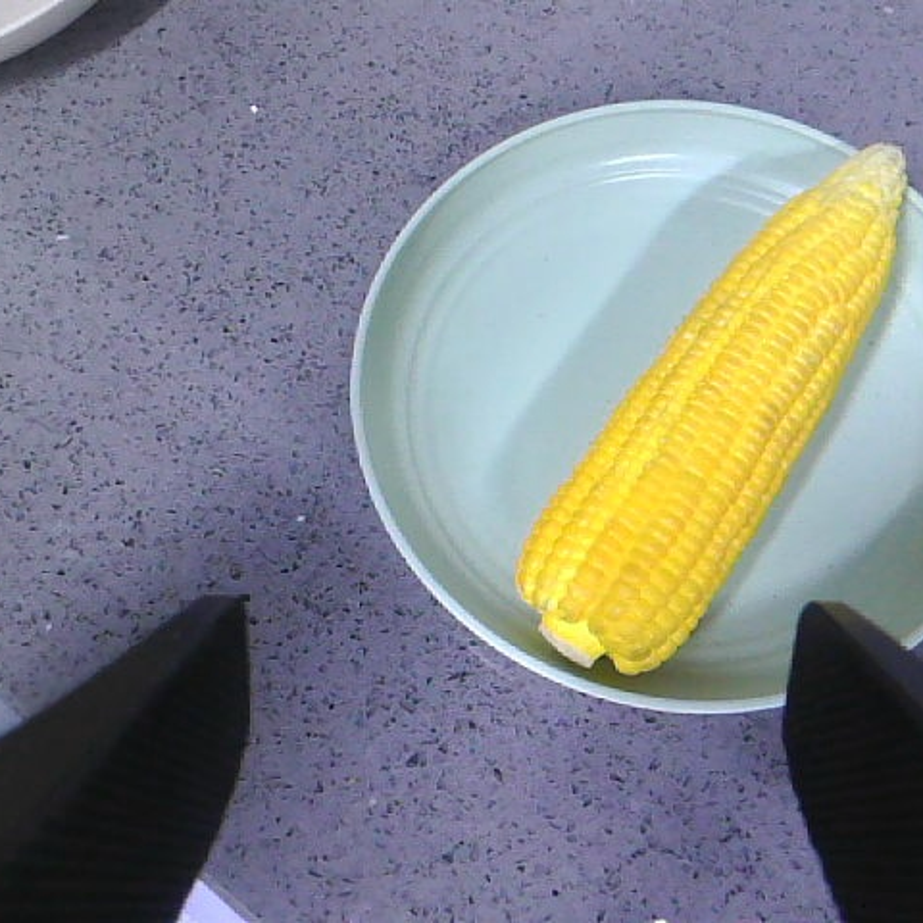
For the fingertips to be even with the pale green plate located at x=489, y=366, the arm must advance 7.5 inches.
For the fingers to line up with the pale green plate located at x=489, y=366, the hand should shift 0.4 inches to the left.
